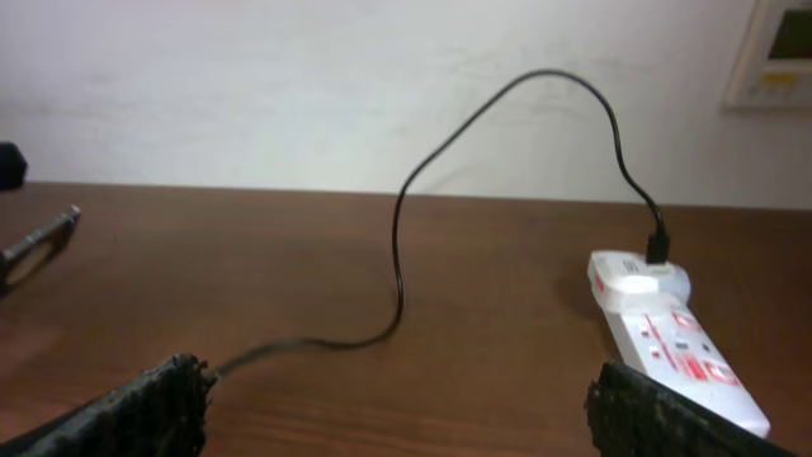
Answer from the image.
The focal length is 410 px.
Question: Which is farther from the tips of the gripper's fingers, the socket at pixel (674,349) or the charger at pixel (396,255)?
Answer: charger

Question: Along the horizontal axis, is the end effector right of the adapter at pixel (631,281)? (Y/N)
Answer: N.

